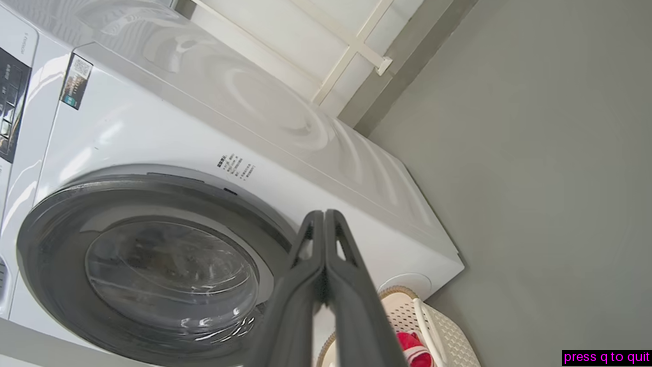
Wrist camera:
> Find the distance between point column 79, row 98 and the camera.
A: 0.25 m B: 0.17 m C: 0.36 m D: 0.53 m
C
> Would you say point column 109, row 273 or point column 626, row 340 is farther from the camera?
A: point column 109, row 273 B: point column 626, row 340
A
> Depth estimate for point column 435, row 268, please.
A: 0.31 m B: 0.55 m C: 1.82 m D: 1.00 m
B
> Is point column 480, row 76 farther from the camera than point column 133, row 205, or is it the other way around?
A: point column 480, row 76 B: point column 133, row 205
A
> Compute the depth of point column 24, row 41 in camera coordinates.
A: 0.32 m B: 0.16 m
A
